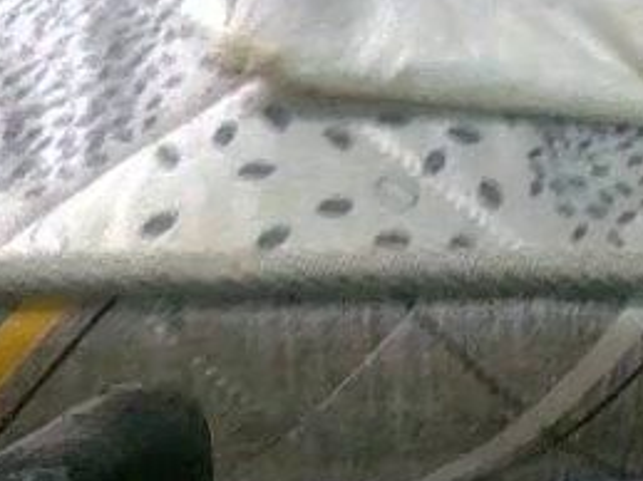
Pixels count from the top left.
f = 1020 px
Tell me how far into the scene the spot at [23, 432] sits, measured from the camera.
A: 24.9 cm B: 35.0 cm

A

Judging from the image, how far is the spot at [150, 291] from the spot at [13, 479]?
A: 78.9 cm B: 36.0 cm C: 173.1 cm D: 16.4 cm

D

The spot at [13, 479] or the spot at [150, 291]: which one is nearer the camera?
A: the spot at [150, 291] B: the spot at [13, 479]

B

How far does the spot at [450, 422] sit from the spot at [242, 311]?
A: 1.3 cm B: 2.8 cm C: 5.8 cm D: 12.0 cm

C

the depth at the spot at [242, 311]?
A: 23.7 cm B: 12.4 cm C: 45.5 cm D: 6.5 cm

A

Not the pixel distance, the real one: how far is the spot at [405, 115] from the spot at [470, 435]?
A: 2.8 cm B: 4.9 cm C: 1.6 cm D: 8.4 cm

D

